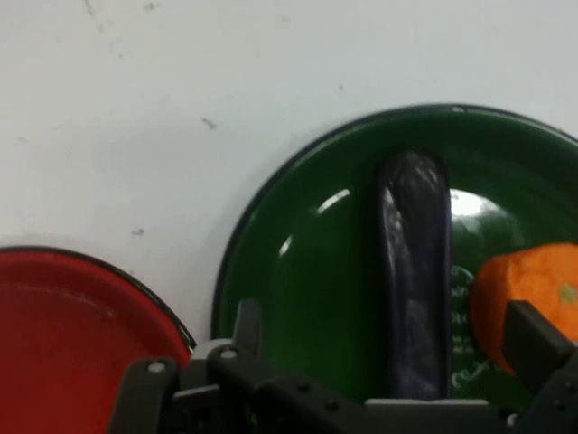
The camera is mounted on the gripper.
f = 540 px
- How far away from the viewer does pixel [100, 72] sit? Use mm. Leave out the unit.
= 351
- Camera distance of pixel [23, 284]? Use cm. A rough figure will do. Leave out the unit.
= 30
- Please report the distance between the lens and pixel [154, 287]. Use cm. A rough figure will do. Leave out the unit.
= 30
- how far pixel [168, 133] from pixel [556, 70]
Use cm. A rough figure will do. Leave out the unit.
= 23
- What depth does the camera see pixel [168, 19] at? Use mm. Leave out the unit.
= 357
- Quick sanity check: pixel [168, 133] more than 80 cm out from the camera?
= No.
